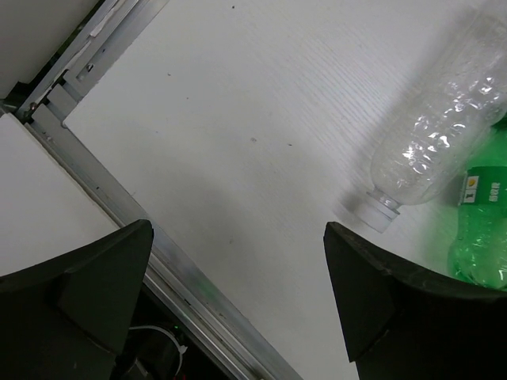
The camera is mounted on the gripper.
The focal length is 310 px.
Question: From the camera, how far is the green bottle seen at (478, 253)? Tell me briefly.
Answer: That's 0.244 m.

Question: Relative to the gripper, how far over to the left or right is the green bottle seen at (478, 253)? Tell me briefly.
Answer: I'd say 0.188 m right.

